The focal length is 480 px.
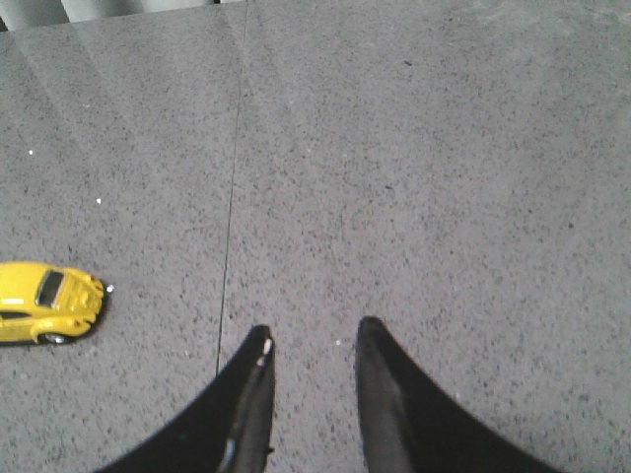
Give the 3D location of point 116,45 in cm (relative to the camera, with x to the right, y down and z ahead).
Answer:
(-22.9, -21.0, 57.3)

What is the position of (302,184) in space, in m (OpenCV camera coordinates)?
(-0.008, -0.032, 0.384)

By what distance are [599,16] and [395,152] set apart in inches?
11.62

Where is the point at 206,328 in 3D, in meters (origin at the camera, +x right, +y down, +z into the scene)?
(-0.067, 0.065, 0.307)

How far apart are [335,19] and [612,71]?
288 millimetres

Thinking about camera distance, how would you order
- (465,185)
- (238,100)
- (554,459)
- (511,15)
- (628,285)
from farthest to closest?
(511,15) > (238,100) > (465,185) > (628,285) > (554,459)

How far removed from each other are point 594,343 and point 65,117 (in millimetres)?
485

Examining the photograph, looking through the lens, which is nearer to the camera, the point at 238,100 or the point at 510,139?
the point at 510,139

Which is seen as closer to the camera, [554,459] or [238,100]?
[554,459]

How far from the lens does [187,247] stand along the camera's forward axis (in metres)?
0.35

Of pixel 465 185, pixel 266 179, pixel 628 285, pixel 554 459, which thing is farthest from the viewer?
pixel 266 179

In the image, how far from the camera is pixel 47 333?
0.30m

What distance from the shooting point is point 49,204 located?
15.79 inches

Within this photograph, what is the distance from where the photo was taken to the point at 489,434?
6.9cm

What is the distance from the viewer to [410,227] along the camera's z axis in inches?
13.52

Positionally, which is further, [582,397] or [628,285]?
[628,285]

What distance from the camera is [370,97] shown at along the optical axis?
0.45m

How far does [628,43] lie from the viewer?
46.5cm

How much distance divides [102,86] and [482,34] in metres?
0.40

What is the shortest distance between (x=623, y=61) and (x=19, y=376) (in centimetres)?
54.4

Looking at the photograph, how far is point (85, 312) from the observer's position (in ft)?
1.01

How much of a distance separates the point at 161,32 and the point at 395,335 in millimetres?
478

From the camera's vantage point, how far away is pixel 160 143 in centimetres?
44.0
